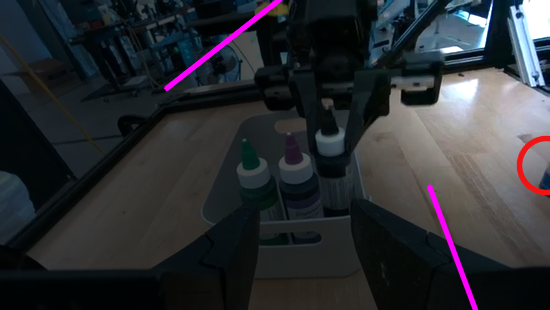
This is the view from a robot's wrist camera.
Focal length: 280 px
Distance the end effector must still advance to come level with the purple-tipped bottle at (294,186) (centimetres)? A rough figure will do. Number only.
11
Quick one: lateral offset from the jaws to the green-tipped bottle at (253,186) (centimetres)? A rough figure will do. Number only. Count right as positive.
-3
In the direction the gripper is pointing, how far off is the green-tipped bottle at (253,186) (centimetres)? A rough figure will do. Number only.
11
